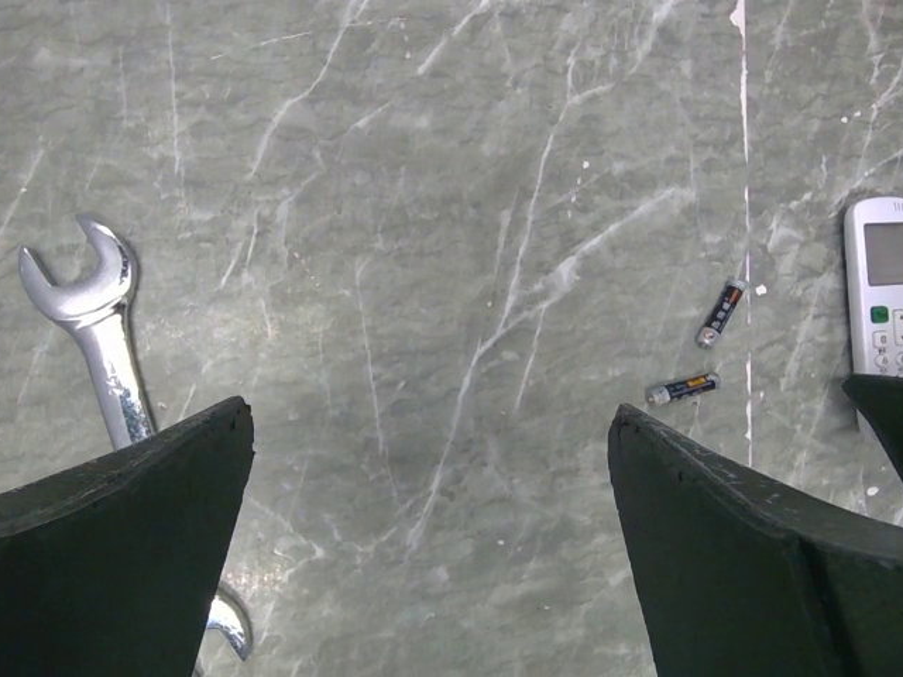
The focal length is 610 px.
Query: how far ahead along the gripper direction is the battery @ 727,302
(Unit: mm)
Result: 154 millimetres
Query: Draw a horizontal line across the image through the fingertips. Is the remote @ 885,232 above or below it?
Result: above
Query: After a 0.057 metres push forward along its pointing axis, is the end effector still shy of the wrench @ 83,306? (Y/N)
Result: Y
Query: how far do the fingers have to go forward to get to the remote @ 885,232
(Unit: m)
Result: 0.193 metres
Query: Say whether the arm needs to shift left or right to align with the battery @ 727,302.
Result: right
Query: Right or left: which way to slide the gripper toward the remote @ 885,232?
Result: right
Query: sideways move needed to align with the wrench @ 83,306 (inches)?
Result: left 6.5 inches
